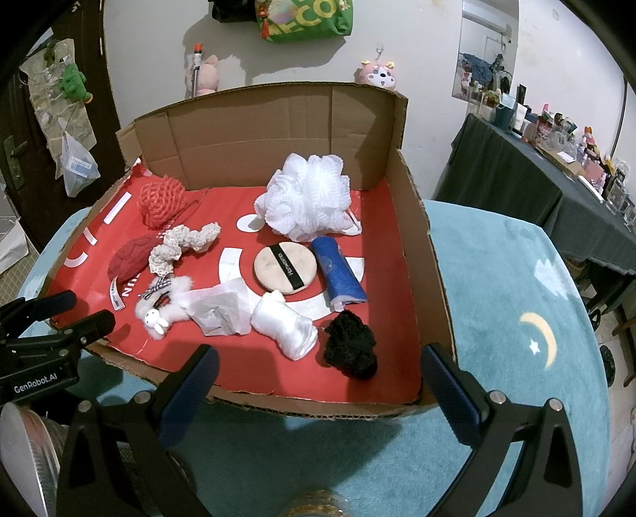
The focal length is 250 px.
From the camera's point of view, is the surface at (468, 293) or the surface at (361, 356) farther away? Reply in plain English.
Of the surface at (361, 356) and the surface at (468, 293), the more distant from the viewpoint is the surface at (468, 293).

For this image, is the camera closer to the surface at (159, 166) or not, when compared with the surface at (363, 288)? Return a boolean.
False

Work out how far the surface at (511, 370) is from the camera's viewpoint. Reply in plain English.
In this image, the depth of the surface at (511, 370) is roughly 15.3 centimeters.

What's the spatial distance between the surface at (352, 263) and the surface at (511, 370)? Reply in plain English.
The surface at (511, 370) lies at a distance from the surface at (352, 263) of about 18.3 centimeters.

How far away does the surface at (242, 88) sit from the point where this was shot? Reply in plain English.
Measured from the camera, the surface at (242, 88) is 20.1 centimeters away.

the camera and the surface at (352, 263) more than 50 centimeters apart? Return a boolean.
False

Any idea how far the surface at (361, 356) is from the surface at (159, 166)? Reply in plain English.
Going straight from the surface at (361, 356) to the surface at (159, 166) covers 36.4 centimeters.

